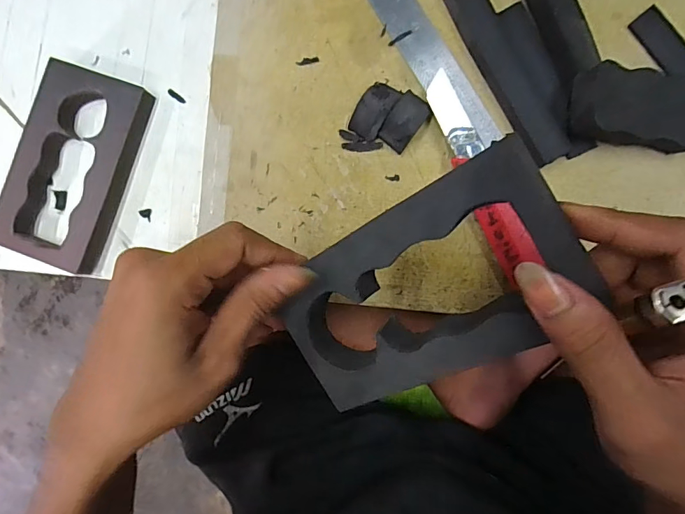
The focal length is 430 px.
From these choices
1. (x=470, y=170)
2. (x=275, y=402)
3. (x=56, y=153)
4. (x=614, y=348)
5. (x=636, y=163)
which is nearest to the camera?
(x=614, y=348)

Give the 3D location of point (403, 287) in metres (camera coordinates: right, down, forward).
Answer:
(0.044, 0.022, 0.306)

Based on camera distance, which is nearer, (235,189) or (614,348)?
(614,348)

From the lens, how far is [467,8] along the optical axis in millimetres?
300

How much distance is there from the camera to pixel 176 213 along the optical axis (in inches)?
12.82

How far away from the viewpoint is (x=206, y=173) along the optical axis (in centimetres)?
32.3

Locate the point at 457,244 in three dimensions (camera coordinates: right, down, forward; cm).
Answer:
(8.1, -0.9, 30.4)

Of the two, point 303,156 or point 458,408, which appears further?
point 458,408

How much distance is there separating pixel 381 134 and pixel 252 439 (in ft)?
0.991

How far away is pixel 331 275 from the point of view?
21.5 cm

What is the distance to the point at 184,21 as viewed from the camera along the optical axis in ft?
1.077

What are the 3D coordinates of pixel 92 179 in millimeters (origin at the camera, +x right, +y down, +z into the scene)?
(-181, -56, 312)

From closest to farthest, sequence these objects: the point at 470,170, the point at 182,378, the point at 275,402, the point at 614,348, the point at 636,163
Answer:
the point at 614,348, the point at 470,170, the point at 182,378, the point at 636,163, the point at 275,402

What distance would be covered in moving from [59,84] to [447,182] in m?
0.300

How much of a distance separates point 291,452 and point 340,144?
276mm

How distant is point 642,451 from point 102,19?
42.6 cm

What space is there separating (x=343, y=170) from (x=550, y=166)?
5.72 inches

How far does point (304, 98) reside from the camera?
1.039ft

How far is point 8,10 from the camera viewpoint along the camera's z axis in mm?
338

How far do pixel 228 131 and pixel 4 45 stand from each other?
7.74 inches

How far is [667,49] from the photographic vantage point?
11.54 inches

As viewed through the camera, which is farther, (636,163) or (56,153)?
(56,153)

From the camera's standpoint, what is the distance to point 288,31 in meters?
0.319
